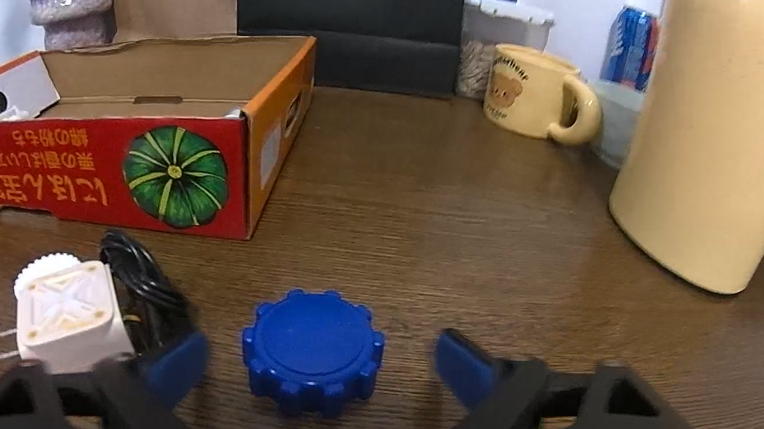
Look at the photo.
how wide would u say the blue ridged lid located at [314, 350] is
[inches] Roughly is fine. I'd estimate 2 inches.
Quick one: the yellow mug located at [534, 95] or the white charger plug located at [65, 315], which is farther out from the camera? It would be the yellow mug.
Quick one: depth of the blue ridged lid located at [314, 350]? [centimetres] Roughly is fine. Maybe 15 centimetres.
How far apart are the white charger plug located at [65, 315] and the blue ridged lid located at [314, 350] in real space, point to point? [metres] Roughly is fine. ~0.09 metres
